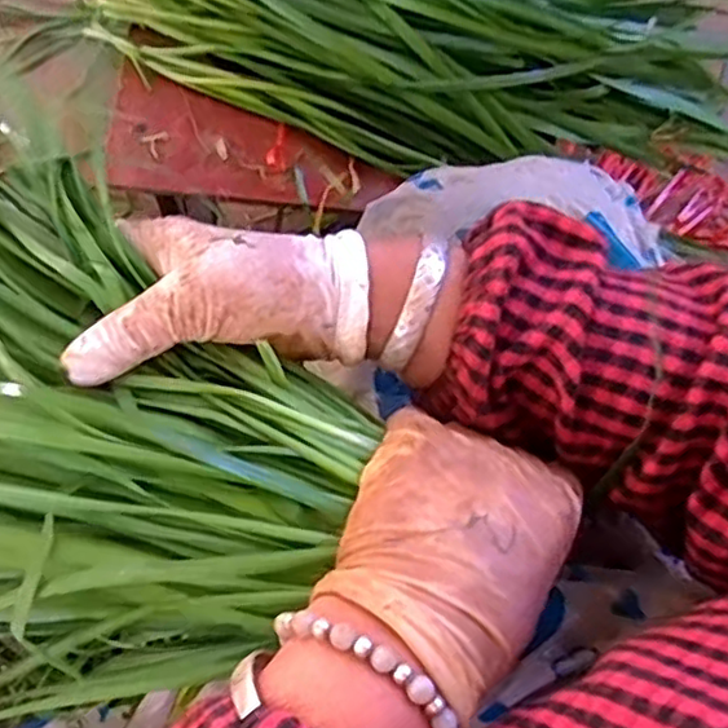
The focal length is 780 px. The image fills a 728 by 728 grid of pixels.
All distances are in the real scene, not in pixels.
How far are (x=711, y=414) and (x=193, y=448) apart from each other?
7.94 inches

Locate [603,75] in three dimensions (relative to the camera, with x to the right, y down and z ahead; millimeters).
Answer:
(172, -209, 608)

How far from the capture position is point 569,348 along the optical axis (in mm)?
311

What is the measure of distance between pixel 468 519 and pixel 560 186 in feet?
0.788

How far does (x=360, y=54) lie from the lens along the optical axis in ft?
1.881

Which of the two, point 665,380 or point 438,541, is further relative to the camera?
point 665,380

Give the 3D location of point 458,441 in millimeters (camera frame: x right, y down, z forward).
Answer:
(37, 31, 312)

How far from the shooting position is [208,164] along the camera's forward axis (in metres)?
0.586

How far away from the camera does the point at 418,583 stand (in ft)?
0.880

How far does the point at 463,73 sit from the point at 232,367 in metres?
0.350

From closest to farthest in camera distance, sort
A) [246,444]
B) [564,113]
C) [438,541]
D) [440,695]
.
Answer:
1. [440,695]
2. [438,541]
3. [246,444]
4. [564,113]

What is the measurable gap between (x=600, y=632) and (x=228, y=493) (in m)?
0.187

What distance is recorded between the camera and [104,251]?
326mm

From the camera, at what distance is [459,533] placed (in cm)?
28.3

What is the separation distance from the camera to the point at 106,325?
304 millimetres

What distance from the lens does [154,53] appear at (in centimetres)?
59.1

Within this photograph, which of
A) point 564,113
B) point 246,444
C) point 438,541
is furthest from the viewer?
point 564,113

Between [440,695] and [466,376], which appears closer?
[440,695]

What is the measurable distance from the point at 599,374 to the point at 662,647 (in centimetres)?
10.6

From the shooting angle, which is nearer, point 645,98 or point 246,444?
point 246,444

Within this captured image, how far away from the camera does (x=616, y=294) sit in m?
0.328

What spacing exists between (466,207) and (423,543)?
0.223 meters

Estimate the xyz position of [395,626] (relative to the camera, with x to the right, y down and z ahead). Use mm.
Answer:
(10, 86, 252)
